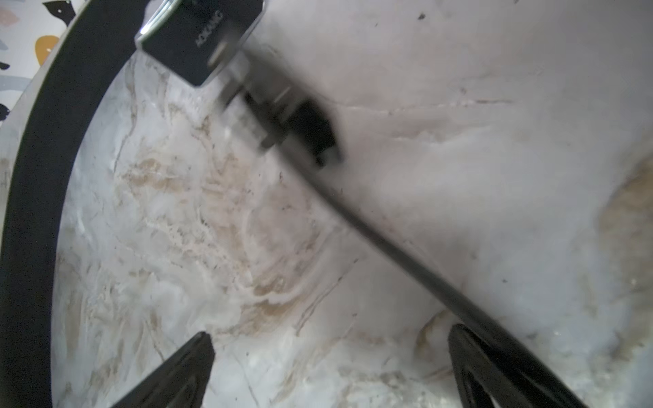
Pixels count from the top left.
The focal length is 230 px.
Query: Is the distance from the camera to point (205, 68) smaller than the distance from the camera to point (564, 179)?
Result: No
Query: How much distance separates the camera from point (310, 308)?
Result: 12.1 centimeters
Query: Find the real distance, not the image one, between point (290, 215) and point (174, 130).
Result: 11.2 centimeters
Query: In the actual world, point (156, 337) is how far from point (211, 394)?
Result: 6.0 centimeters
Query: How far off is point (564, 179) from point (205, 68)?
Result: 18.2 centimeters
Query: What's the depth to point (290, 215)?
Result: 12.6 centimeters
